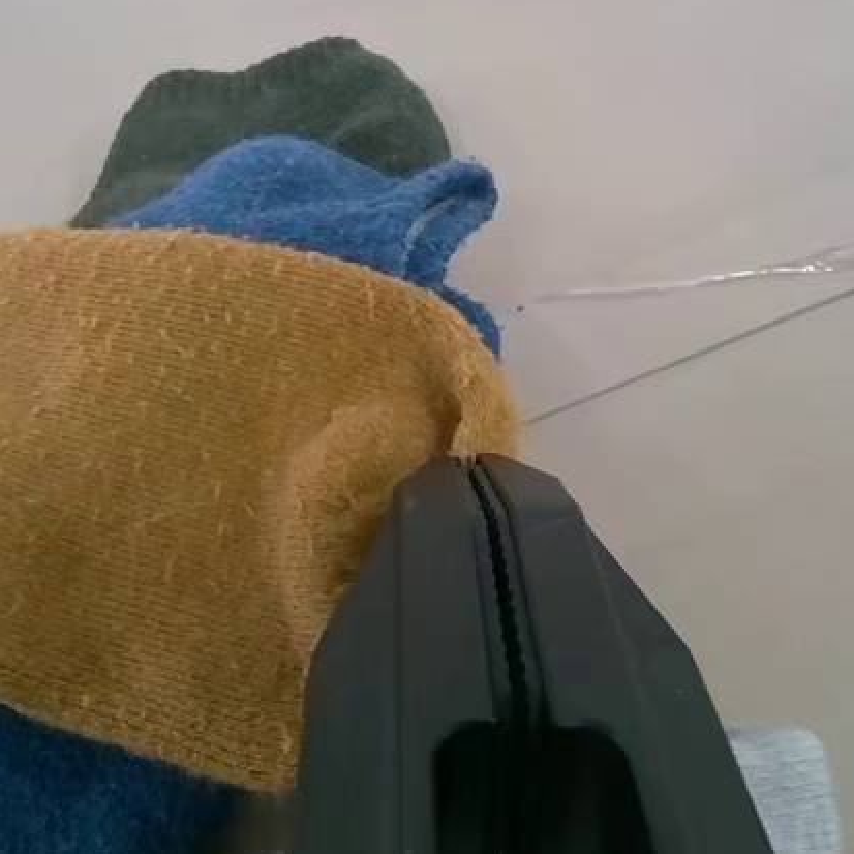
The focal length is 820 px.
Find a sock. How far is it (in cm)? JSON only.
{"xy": [325, 89], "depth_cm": 22.7}
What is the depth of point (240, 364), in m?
0.111
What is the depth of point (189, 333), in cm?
11.2
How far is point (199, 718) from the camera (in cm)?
9.2
